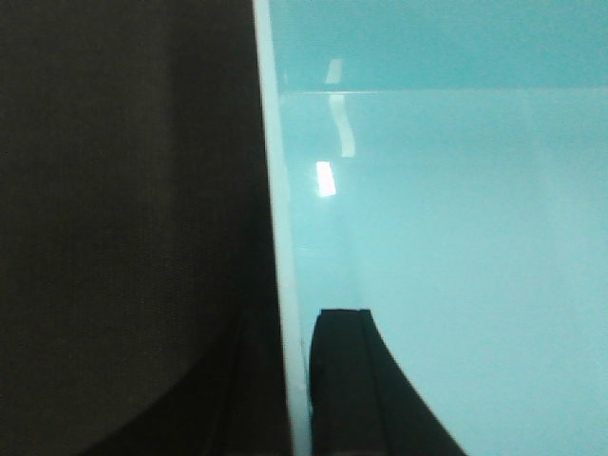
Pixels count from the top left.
In the real scene, the spot at (195, 77) and the spot at (549, 94) are separated by 18.8 cm, point to point.
From the viewpoint of this photo, the spot at (360, 237) is 21.8 cm away.
From the viewpoint of this photo, the spot at (212, 289) is 22.7 cm away.
